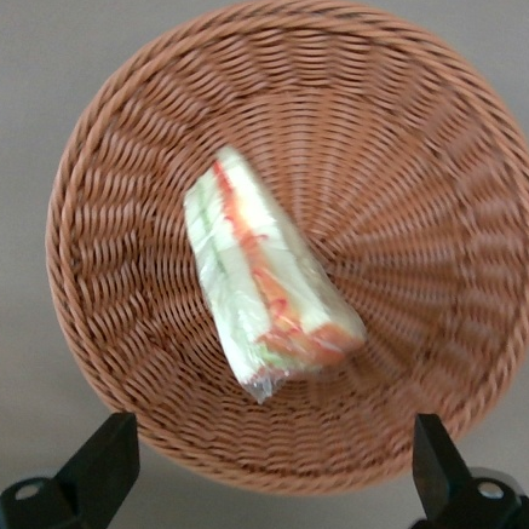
If the camera turned toward the basket located at (444, 216) and badly overshot, from which edge of the view would the basket located at (444, 216) leave, left or right? Answer: left
In a left-to-right scan of the image, is the basket located at (444, 216) met before or after the midpoint? Answer: after
